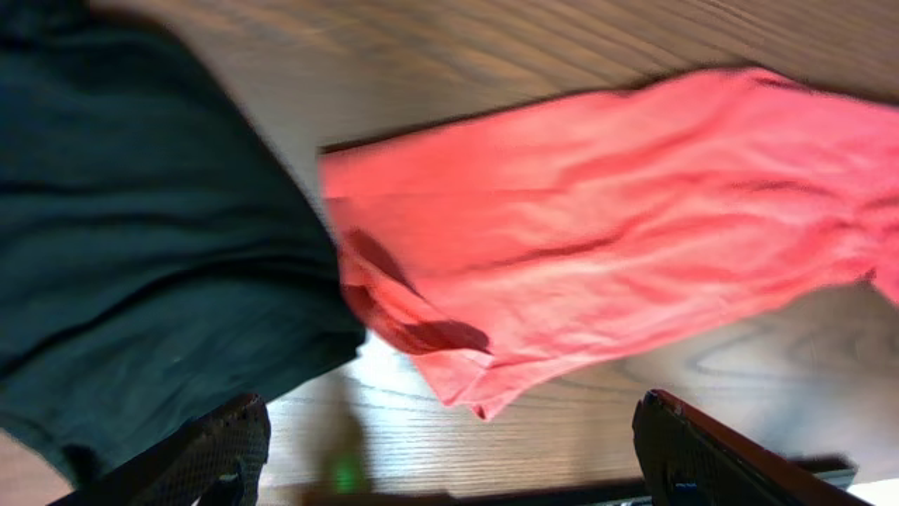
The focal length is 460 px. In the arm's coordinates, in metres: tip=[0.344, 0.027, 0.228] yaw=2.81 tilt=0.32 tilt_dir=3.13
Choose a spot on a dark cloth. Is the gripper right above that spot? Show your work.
Dark cloth: pixel (173, 309)
Going straight down, the gripper lands at: (346, 183)
Error right in the image ≈ -0.118 m
Error up in the image ≈ -0.075 m
Image right, in the arm's axes = (cos(yaw), sin(yaw)) = (cos(2.81), sin(2.81)) = (-0.946, 0.326)
Image up, in the arm's axes = (-sin(yaw), cos(yaw)) = (-0.326, -0.946)
Move = error right · image right + error up · image up = -0.118 · (-0.946, 0.326) + (-0.075) · (-0.326, -0.946) = (0.136, 0.032) m
New position = tip + move = (0.344, 0.027) + (0.136, 0.032) = (0.480, 0.059) m
Length of the move = √(0.136² + 0.032²) = 0.140 m
Lined up (within 0.02 m)? 0.140 ≥ 0.02, so no
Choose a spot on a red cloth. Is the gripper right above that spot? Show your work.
Red cloth: pixel (569, 229)
Going straight down, the gripper lands at: (346, 183)
Error right in the image ≈ 0.176 m
Error up in the image ≈ -0.046 m
Image right, in the arm's axes = (cos(yaw), sin(yaw)) = (cos(2.81), sin(2.81)) = (-0.946, 0.326)
Image up, in the arm's axes = (-sin(yaw), cos(yaw)) = (-0.326, -0.946)
Move = error right · image right + error up · image up = 0.176 · (-0.946, 0.326) + (-0.046) · (-0.326, -0.946) = (-0.151, 0.101) m
New position = tip + move = (0.344, 0.027) + (-0.151, 0.101) = (0.193, 0.128) m
Length of the move = √((-0.151)² + 0.101²) = 0.182 m
Lined up (within 0.02 m)? 0.182 ≥ 0.02, so no
